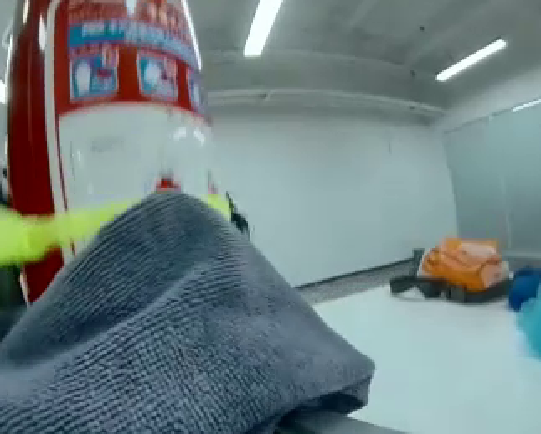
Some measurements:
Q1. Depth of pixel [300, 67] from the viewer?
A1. 3.73 metres

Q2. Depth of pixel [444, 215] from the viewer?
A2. 4.77 metres

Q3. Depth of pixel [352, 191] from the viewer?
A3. 4.25 metres

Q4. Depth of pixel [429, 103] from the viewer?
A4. 4.42 metres

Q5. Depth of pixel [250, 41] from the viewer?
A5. 2.48 metres

